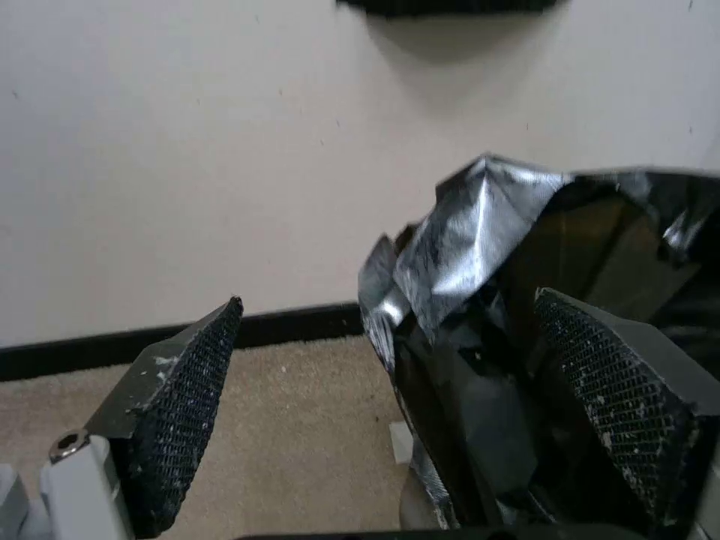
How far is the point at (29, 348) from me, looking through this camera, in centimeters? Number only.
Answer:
61.1
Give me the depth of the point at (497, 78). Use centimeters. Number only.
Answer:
51.7
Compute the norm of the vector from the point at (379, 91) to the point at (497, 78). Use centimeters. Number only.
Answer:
17.0
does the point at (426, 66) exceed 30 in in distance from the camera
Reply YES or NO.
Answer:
NO
